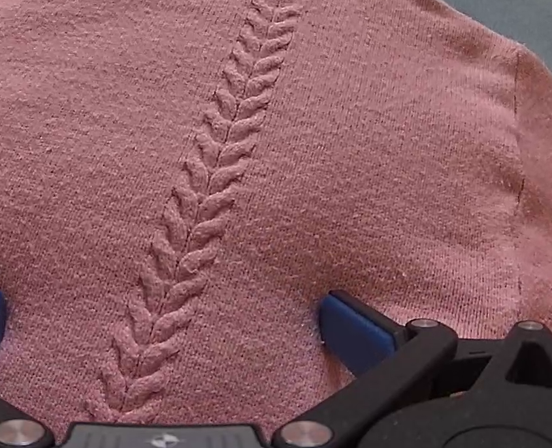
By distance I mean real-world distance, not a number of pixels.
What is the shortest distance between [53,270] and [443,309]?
124mm

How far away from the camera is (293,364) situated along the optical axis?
14.2cm

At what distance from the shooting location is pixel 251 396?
0.14 metres

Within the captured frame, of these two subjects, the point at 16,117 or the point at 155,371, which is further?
the point at 16,117

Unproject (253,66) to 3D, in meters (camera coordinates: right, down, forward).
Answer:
(-0.007, -0.062, 0.185)

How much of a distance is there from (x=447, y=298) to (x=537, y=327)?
63 millimetres

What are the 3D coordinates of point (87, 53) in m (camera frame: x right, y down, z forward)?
(-0.073, -0.068, 0.174)

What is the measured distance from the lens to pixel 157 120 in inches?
6.58

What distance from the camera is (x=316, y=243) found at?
0.516ft

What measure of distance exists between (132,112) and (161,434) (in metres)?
0.13

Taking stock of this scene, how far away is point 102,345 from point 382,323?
7.9 centimetres

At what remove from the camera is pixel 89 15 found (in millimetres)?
182

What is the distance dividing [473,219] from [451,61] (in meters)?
0.08

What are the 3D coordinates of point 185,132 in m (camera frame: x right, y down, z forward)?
(-0.031, -0.032, 0.167)

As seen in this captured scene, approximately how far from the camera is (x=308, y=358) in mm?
143

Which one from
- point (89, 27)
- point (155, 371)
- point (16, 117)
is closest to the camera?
point (155, 371)

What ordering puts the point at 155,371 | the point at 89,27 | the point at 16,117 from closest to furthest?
1. the point at 155,371
2. the point at 16,117
3. the point at 89,27

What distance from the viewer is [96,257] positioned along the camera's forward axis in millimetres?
143

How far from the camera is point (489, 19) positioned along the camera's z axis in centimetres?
24.4

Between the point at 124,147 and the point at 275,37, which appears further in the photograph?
the point at 275,37

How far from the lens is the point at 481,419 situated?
6.3 cm

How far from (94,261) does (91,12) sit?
113mm

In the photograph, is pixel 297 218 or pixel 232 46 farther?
pixel 232 46
